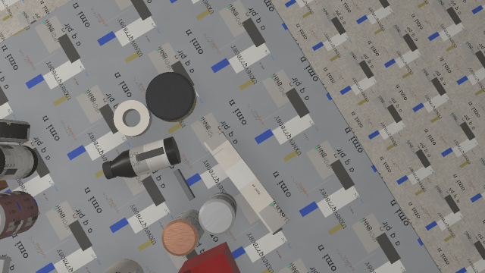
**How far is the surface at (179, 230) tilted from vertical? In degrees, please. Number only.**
90

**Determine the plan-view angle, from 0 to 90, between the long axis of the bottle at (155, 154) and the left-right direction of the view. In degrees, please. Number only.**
17

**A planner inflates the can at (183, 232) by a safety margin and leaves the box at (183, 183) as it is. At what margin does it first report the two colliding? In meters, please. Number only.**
0.016

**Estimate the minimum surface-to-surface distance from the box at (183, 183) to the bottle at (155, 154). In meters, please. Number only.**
0.009

